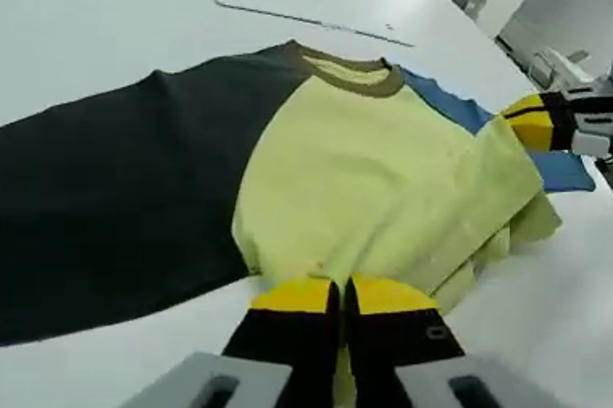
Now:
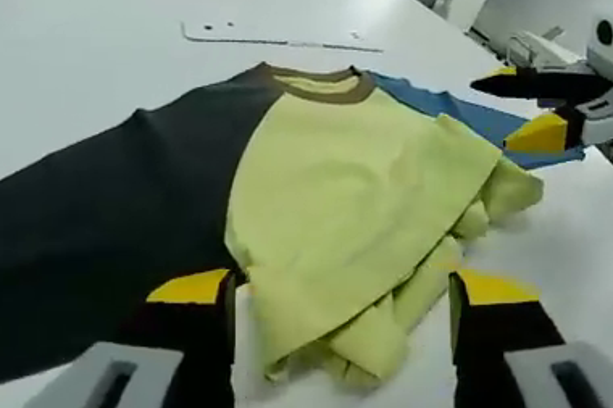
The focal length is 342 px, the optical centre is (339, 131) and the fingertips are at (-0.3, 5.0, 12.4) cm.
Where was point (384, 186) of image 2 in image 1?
[405, 190]
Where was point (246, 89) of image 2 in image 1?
[272, 65]
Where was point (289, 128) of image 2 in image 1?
[312, 113]
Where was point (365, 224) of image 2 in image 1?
[382, 229]
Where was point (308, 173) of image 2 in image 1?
[328, 165]
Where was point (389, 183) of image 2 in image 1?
[410, 187]
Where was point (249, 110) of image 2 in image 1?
[273, 88]
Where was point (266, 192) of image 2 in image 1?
[281, 179]
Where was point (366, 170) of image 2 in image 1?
[388, 170]
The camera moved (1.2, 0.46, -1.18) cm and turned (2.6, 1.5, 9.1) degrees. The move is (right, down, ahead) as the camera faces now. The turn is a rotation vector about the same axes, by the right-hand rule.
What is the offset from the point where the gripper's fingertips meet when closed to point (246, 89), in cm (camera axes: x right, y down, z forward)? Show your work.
In image 1: (272, 65)
Lens distortion: small
Corrected for the turn = (272, 65) rotated by (-2.6, -1.5, -9.1) degrees = (255, 93)
Disparity in x = 255 - 246 = 9 px, too small to triangulate
Estimated depth ≈ 28.9 cm
Right of the camera ≈ -8.1 cm
Down from the camera ≈ -3.6 cm
Offset = (right, down, depth) - fingertips = (-8.1, -3.6, 28.9) - (-0.3, 5.0, 12.4) = (-7.8, -8.6, 16.5) cm
Between the fingers? no
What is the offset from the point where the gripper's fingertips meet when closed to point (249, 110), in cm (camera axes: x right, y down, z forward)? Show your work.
In image 1: (273, 88)
Lens distortion: too large to triangulate
Estimated depth ≈ 26.8 cm
Right of the camera ≈ -7.2 cm
Down from the camera ≈ -1.7 cm
Offset = (right, down, depth) - fingertips = (-7.2, -1.7, 26.8) - (-0.3, 5.0, 12.4) = (-6.9, -6.7, 14.4) cm
Between the fingers? no
